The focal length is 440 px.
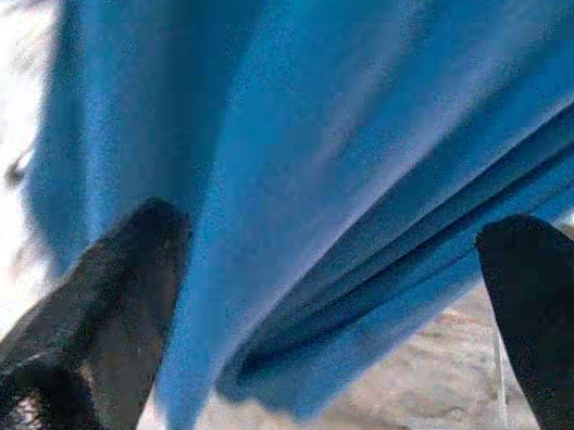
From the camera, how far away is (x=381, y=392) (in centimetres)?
94.4

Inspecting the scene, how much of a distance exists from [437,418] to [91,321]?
106.5cm

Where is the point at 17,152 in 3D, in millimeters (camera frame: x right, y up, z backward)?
(-556, 129, -921)

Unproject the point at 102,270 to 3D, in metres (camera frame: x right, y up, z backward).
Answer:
(-0.028, -0.008, -0.067)

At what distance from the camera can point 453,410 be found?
0.995m

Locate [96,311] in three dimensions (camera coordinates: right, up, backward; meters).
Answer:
(-0.026, -0.013, -0.061)

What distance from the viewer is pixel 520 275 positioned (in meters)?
0.081

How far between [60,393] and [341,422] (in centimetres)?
92.0

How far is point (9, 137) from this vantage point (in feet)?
3.065

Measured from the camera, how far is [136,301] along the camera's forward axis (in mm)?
69

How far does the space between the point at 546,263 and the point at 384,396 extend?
3.153 ft

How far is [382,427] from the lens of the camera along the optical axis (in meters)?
0.903

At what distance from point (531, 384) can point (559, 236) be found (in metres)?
0.027

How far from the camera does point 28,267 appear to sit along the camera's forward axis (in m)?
0.815

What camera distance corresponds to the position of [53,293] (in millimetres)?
65

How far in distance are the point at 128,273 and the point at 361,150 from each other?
0.174 ft

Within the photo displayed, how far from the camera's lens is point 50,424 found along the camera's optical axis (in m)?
0.056
